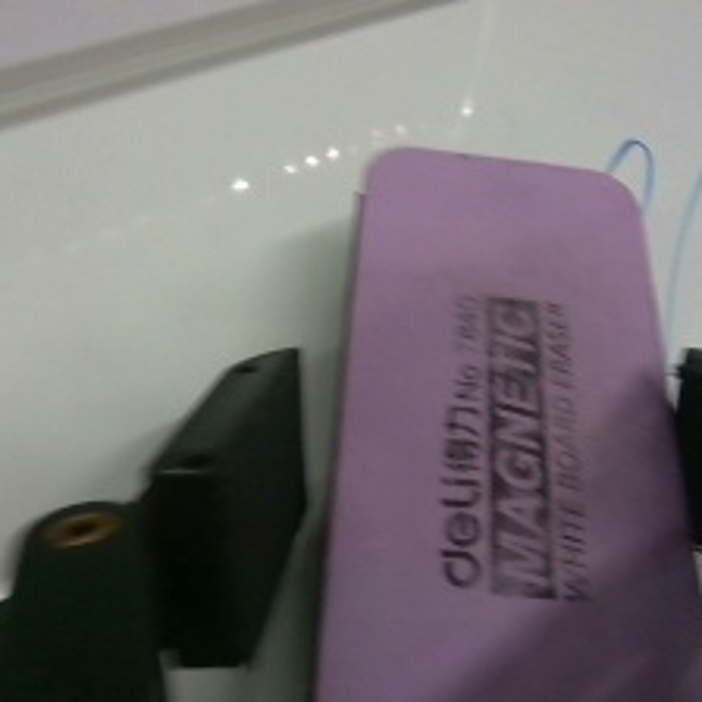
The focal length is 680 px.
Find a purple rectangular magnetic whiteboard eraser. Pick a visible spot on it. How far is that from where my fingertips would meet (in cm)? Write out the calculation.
Where the fingertips would meet: at (484, 421), depth ≈ 11.4 cm
Purple rectangular magnetic whiteboard eraser: at (515, 634), depth ≈ 7.6 cm
Forward = object depth - fingertip depth = 7.6 - 11.4 = -3.8 cm
Right of the fingertips ≈ 0.0 cm
Down from the fingertips ≈ 2.1 cm
Straight-line distance = √(forward² + right² + down²) = √((-3.8)² + 0.0² + 2.1²) = 4.3 cm
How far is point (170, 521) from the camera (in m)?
0.069
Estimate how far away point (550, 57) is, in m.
0.188
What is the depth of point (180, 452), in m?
0.071
